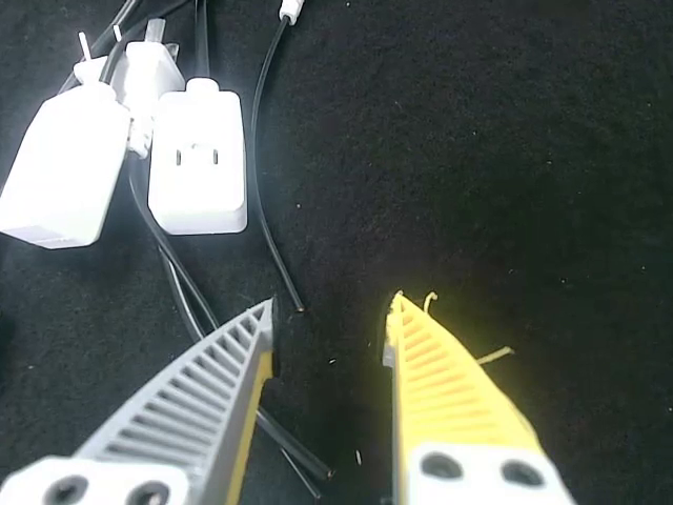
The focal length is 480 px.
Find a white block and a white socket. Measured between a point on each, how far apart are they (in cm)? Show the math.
White block: pixel (63, 174), depth ≈ 15.0 cm
White socket: pixel (198, 162), depth ≈ 15.9 cm
Difference in the image plane ≈ 4.0 cm
Depth difference = 15.9 - 15.0 = 0.9 cm
Distance = √(difference in the image plane² + depth difference²) = √(4.0² + 0.9²) = 4.1 cm
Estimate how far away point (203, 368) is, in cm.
10.3
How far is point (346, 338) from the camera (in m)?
0.17
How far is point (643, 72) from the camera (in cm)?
22.4
